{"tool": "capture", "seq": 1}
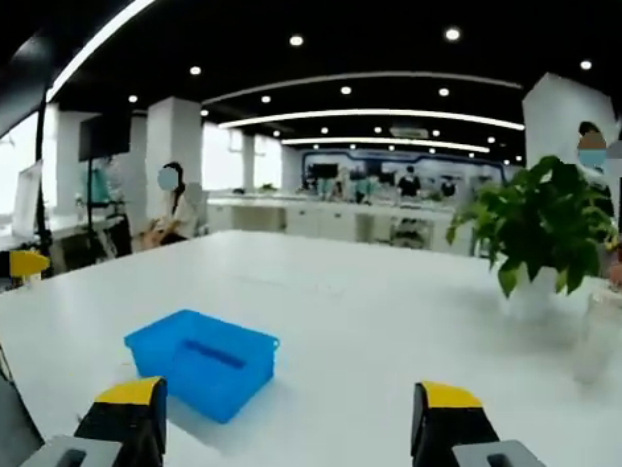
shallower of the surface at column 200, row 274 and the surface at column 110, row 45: the surface at column 200, row 274
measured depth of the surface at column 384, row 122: 4.90 m
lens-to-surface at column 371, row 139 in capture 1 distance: 5.16 m
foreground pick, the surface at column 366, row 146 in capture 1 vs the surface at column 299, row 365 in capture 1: the surface at column 299, row 365 in capture 1
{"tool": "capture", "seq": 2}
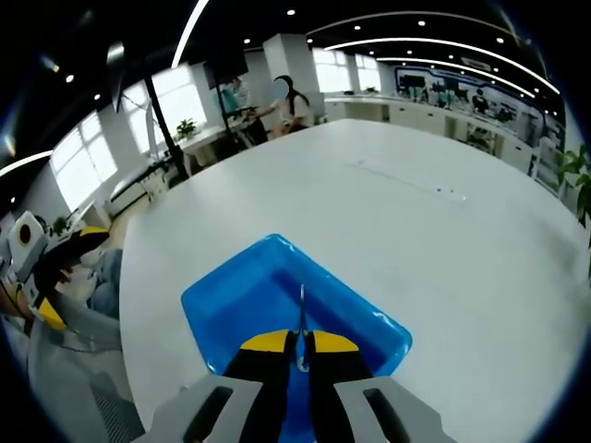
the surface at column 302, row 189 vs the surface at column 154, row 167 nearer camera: the surface at column 302, row 189
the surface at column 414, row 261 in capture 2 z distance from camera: 0.21 m
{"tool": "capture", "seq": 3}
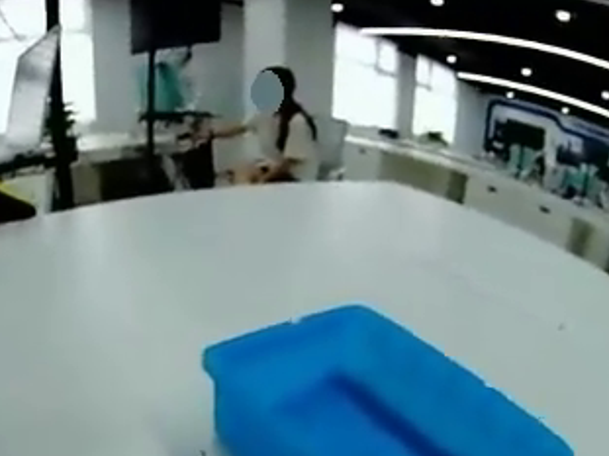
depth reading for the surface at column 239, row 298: 0.37 m
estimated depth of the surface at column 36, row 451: 0.16 m
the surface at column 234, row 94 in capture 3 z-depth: 4.63 m
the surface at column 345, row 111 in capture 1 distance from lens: 4.46 m
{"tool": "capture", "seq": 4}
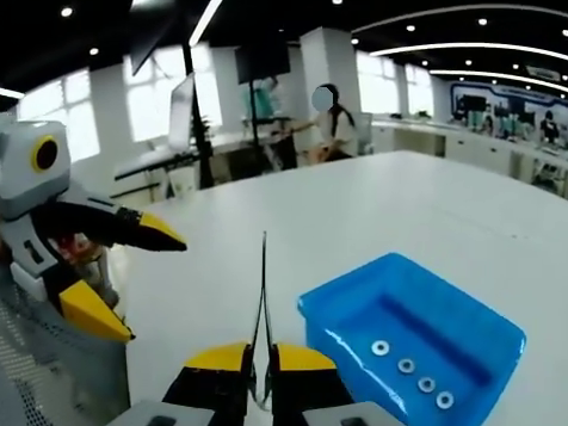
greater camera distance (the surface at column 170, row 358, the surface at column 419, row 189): the surface at column 419, row 189
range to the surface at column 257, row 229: 0.44 m
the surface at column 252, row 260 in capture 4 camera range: 0.35 m
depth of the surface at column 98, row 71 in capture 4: 2.81 m
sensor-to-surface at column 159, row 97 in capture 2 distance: 2.34 m
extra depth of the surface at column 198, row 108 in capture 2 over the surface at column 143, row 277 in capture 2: 2.73 m
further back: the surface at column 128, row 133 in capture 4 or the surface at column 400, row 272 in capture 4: the surface at column 128, row 133 in capture 4
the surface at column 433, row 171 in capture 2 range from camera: 0.36 m
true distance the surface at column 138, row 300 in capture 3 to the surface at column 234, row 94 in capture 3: 4.63 m
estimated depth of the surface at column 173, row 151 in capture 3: 2.11 m
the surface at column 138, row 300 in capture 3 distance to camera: 0.34 m
